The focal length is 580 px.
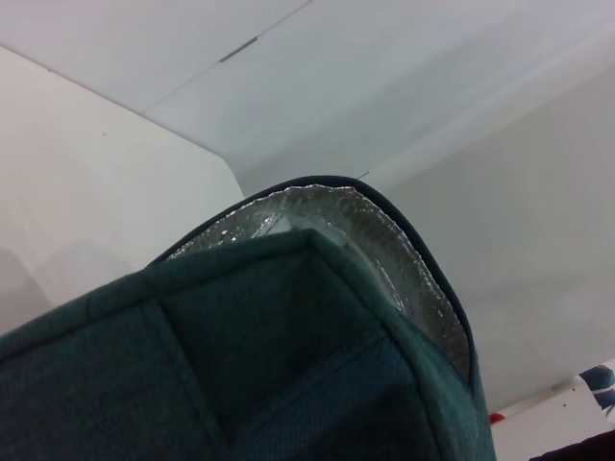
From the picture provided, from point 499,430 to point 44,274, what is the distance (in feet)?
4.25

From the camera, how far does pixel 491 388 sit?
143.1 cm

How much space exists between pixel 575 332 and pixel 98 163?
127.3 centimetres

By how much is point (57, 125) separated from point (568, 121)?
125.1 cm

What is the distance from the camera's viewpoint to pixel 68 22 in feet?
1.39

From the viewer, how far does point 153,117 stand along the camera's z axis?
1.987ft

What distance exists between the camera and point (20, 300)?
301 mm

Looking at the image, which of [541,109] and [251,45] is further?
[541,109]

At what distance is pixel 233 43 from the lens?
546 millimetres

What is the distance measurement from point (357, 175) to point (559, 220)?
0.54 meters

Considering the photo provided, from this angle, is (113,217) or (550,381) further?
(550,381)

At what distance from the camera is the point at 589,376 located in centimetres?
142.0

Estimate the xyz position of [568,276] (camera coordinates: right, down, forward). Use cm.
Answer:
(63.1, 10.2, 139.5)

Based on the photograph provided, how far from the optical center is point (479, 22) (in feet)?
2.48

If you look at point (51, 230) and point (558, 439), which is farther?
point (558, 439)

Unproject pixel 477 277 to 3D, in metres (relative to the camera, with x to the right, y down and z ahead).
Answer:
(0.426, 0.107, 1.423)

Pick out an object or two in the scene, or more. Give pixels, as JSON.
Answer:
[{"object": "bag", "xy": [289, 354]}]

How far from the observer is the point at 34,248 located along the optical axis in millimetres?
333
